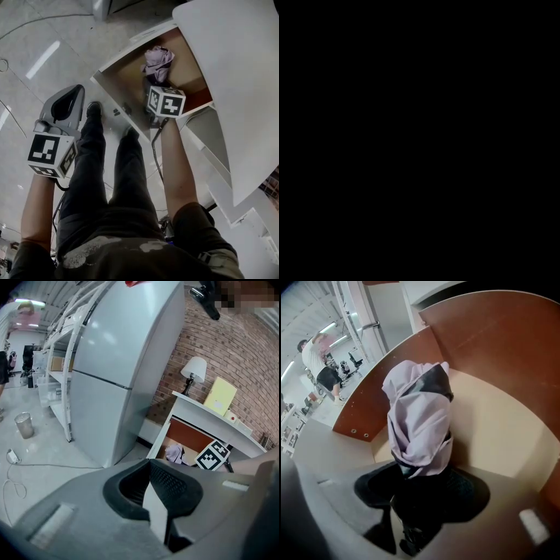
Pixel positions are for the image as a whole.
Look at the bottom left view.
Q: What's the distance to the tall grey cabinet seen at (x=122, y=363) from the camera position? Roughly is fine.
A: 12 inches
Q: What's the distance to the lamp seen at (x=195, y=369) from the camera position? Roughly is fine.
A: 19 inches
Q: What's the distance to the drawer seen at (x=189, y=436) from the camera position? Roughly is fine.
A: 14 inches
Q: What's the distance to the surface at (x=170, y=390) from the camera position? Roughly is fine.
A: 31 inches
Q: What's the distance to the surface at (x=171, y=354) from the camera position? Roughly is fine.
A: 26 inches
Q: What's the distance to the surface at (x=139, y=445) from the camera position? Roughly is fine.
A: 40 inches
